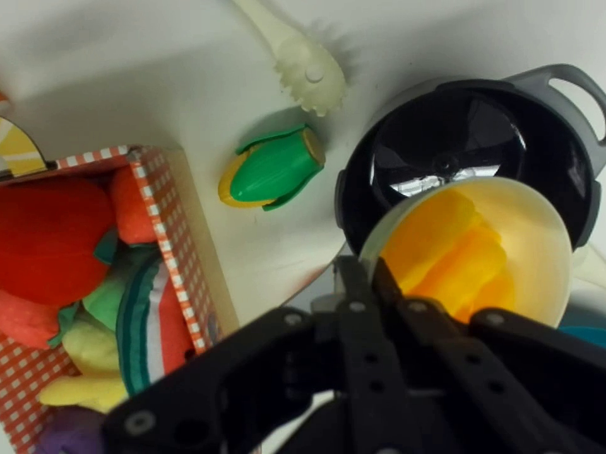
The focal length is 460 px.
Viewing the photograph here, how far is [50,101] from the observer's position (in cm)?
33.3

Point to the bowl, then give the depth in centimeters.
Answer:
(538, 252), 19.5 centimeters

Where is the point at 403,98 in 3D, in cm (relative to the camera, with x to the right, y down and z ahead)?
(6.2, -8.0, 29.2)

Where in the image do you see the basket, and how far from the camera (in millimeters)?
(176, 234), 272 millimeters

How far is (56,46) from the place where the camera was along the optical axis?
1.037 ft

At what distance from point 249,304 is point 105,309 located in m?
0.113

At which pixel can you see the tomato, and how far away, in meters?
(40, 236), 0.257 meters

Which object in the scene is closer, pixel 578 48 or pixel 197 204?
pixel 578 48

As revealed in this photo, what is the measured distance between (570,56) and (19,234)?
0.331 meters

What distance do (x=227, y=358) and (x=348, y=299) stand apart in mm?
44

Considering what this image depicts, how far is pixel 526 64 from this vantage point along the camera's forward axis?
28.1 centimetres

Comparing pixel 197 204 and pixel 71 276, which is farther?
pixel 197 204

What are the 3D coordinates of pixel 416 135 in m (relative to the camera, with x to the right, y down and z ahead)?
(0.071, -0.058, 0.299)

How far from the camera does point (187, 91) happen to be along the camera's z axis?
316mm

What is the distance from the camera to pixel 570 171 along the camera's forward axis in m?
0.232

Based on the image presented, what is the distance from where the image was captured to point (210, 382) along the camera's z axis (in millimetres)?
95

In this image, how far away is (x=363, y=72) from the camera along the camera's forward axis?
0.968ft

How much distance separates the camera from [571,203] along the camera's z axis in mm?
237

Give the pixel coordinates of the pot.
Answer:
[447,135]

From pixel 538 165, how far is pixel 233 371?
23.7 centimetres

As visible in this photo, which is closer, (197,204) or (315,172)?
(315,172)
